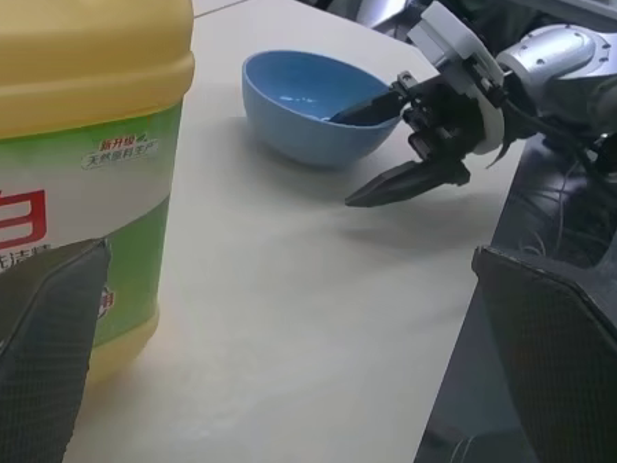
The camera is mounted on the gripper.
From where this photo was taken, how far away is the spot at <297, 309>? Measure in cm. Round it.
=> 32 cm
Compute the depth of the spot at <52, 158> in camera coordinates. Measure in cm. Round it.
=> 14 cm
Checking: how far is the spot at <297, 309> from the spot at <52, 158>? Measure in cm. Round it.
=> 21 cm
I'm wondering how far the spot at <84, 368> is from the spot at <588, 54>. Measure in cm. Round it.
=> 41 cm
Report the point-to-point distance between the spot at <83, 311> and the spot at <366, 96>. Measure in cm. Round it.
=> 43 cm
